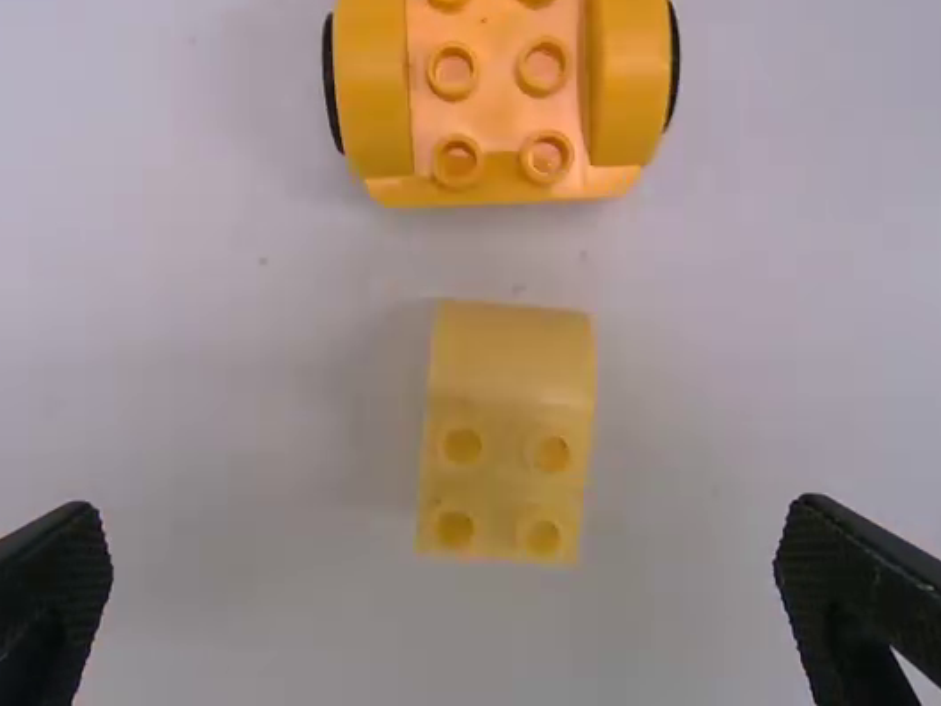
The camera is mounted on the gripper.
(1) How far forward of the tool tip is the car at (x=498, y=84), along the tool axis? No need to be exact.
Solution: 2 in
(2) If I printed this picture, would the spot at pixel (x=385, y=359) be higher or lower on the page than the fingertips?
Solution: higher
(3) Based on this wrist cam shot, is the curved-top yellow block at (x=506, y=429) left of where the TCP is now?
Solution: no
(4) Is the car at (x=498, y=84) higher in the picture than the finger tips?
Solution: yes
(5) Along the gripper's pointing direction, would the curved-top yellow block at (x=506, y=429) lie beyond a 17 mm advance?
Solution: yes
